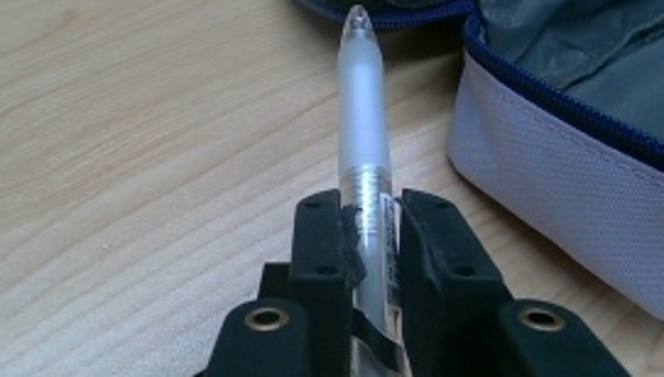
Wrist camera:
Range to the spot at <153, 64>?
The camera is 19.7 centimeters from the spot at <153, 64>.
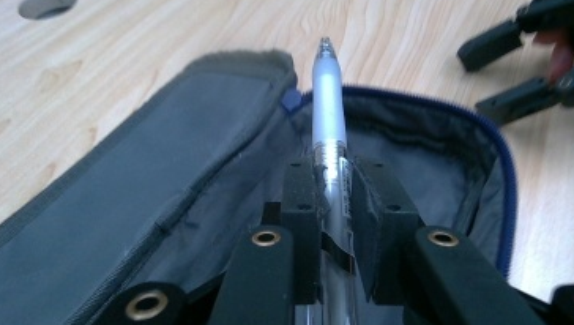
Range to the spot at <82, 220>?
The camera is 17.1 centimeters from the spot at <82, 220>.
